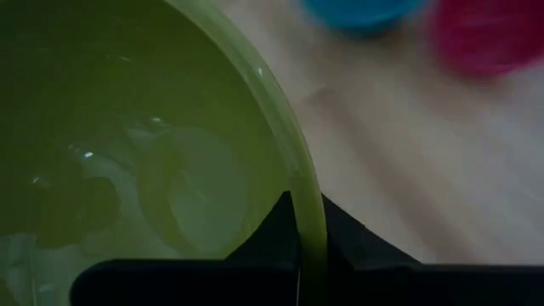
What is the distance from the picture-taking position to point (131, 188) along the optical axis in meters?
0.151

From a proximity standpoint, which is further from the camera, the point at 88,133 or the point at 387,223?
the point at 387,223

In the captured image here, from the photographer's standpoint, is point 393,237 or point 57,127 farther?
point 393,237

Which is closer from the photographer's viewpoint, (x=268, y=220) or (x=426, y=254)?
(x=268, y=220)

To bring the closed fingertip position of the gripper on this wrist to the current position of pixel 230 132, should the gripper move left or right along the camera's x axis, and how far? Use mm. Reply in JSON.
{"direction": "left", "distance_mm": 32}

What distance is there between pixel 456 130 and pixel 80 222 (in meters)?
0.322

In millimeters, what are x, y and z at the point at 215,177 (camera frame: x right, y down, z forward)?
(-30, 12, 142)

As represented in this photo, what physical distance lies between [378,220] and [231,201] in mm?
188

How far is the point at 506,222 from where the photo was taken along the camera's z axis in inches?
9.57

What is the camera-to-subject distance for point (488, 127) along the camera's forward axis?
0.880 feet

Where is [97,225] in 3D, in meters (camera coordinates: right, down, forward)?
(-0.097, 0.039, 0.151)

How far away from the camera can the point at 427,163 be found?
27.5cm

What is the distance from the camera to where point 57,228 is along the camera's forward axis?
150 mm

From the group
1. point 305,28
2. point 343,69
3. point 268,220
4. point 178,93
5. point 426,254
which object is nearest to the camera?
point 268,220

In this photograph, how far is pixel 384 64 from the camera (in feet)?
1.043

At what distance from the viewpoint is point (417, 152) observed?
28.1 cm

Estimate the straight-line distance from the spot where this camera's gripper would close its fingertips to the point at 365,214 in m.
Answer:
0.194

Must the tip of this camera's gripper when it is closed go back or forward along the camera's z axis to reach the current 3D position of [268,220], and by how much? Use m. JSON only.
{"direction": "back", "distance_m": 0.031}

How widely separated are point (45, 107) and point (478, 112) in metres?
0.351

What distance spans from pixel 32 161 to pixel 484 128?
359 millimetres

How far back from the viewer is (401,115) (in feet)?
0.972

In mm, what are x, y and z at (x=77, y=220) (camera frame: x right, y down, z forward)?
(-108, 36, 151)

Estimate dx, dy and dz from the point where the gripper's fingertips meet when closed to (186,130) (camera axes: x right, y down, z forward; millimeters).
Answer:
(-56, -31, 34)

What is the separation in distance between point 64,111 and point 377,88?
0.946 feet

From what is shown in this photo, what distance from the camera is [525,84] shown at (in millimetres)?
269

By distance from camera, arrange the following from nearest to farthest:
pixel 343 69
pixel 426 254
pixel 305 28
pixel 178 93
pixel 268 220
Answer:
pixel 268 220 → pixel 178 93 → pixel 426 254 → pixel 343 69 → pixel 305 28

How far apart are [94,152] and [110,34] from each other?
64 mm
